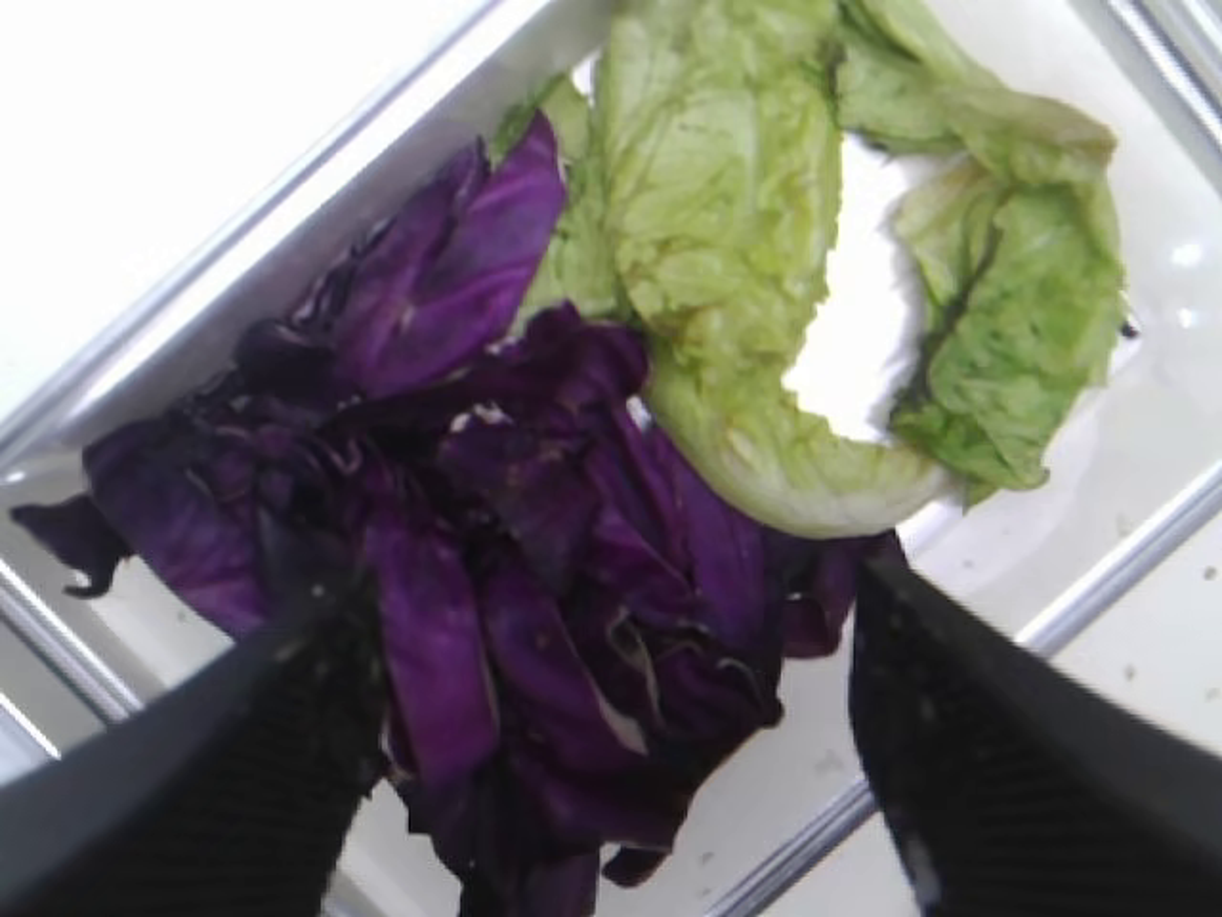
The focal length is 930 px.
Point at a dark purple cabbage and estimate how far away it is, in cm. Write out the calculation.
Location: (592, 621)
Edge pixels: (278, 321), (686, 810)
Apparent span = √((686 - 278)² + (810 - 321)²) = 637 px
Real span ≈ 11.6 cm
Depth = focal length × real span / apparent span = 930 × 11.6 / 637 = 16.9 cm
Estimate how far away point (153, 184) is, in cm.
18.5
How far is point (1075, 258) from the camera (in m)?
0.171
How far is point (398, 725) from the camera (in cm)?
17.0
